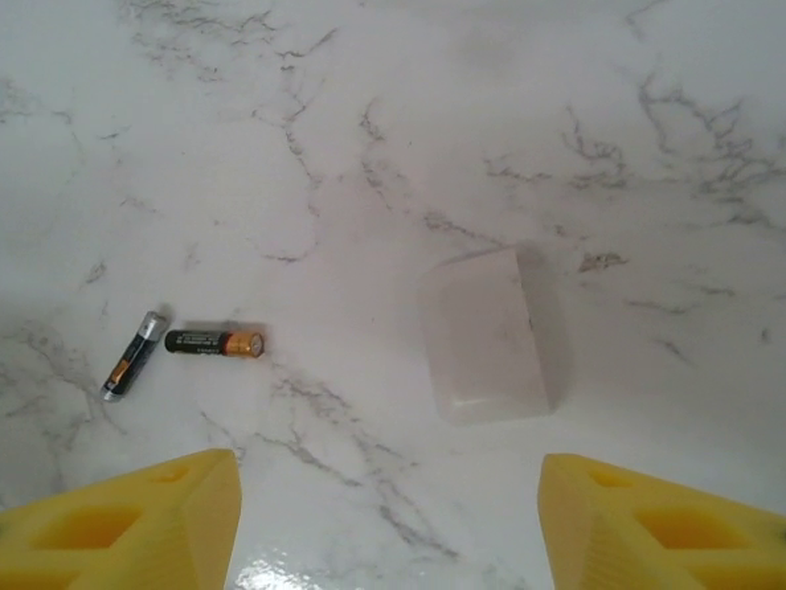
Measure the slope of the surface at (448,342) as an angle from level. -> 0 degrees
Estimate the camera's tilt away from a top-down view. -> 22 degrees
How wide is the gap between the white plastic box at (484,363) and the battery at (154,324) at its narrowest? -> 0.11 metres
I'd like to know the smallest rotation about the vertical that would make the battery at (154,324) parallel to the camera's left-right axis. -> 57 degrees
